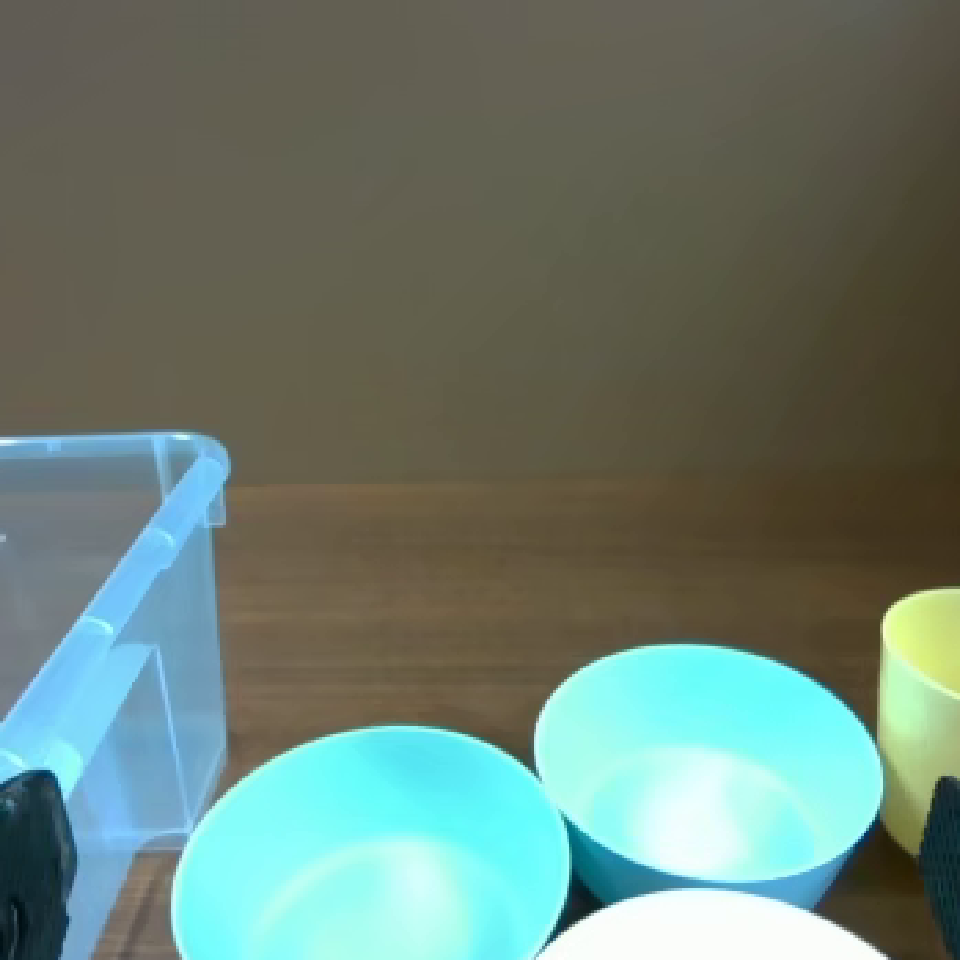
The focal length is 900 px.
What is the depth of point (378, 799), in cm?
32.1
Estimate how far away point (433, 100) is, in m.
0.534
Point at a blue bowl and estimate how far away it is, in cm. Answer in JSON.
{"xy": [372, 878], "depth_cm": 31.6}
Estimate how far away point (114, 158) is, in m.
0.537
